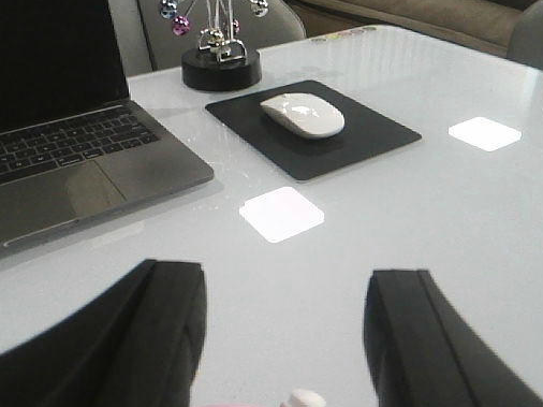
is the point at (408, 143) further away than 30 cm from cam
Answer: yes
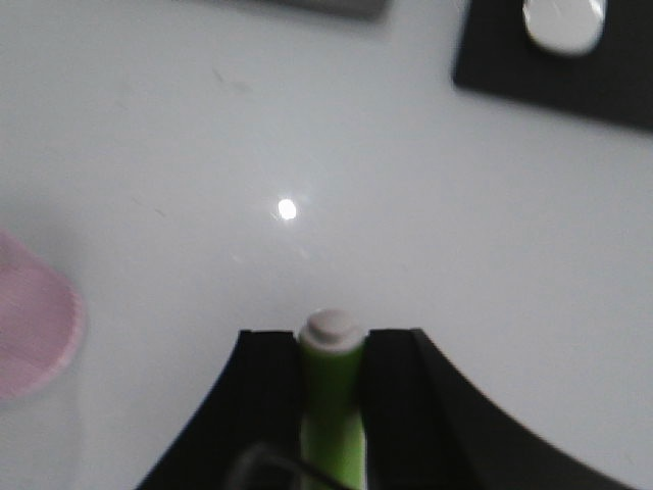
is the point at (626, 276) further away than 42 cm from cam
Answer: no
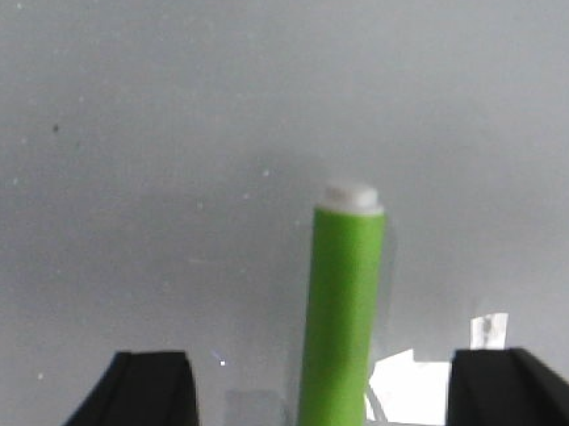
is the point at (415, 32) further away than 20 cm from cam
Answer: no
